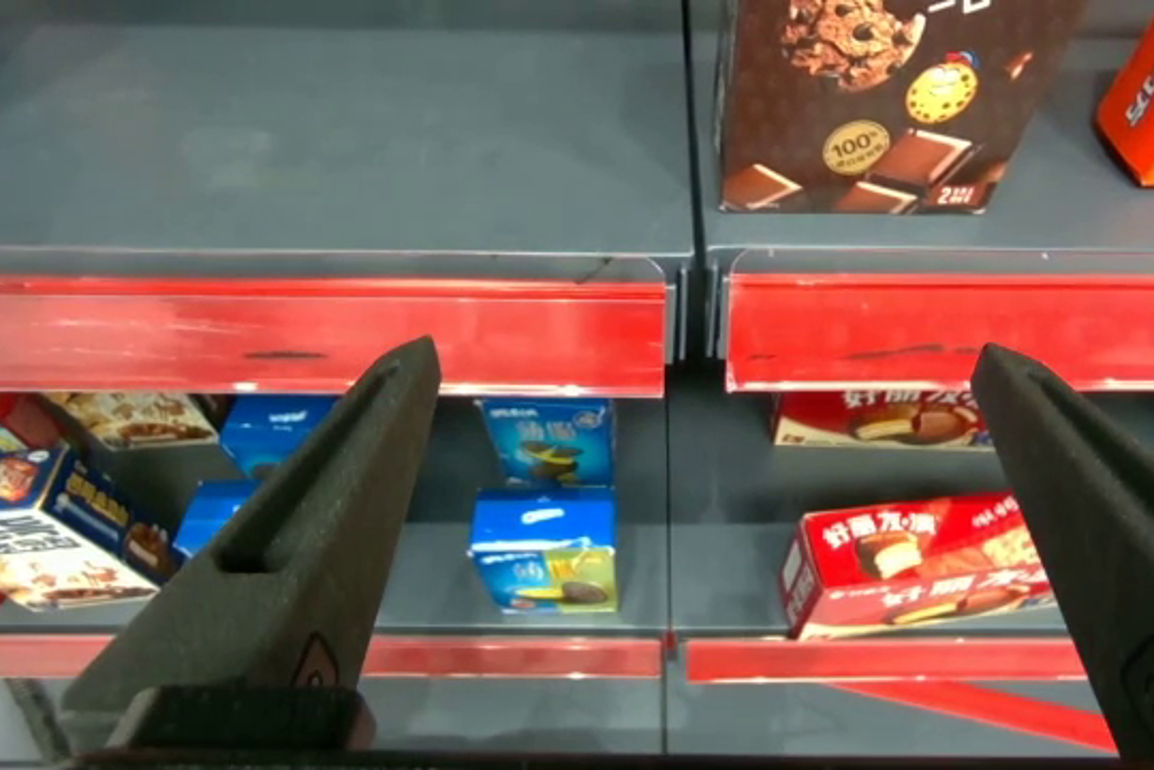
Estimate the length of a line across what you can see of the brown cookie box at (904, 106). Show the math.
Real size ≈ 9.0 cm
Edges: (719, 106), (1033, 106)
Apparent size = 1033 − 719 = 314 px
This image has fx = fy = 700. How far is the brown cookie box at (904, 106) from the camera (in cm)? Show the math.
Distance = focal length × real size ÷ apparent size = 700 × 9.0 ÷ 314 = 20.1 cm
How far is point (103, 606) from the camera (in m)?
0.57
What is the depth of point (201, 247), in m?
0.23
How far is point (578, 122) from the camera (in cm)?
26.6
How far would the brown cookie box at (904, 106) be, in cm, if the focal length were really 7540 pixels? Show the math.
Distance = focal length × real size ÷ apparent size = 7540 × 9.0 ÷ 314 = 216.1 cm
